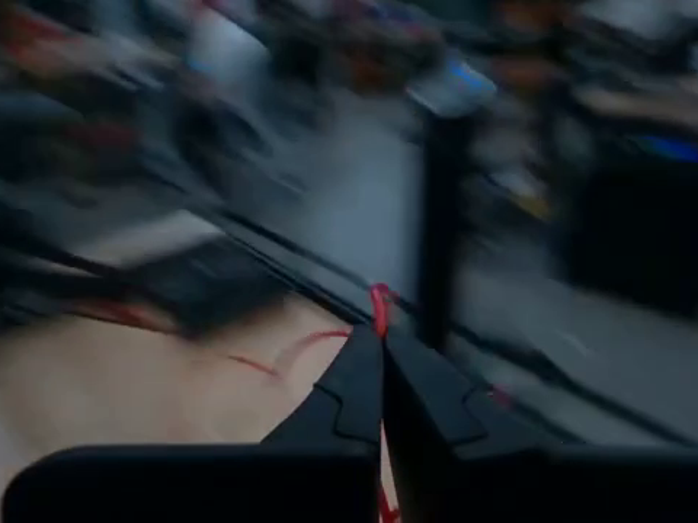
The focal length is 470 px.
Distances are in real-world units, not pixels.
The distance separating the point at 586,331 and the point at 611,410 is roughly 0.41 meters.
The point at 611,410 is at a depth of 1.51 meters.
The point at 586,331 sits 1.86 meters from the camera.
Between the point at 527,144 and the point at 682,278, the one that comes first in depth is the point at 682,278.
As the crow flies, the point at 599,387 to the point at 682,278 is 0.58 meters.
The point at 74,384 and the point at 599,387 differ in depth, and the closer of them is the point at 74,384.
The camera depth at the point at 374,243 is 2.71 meters.
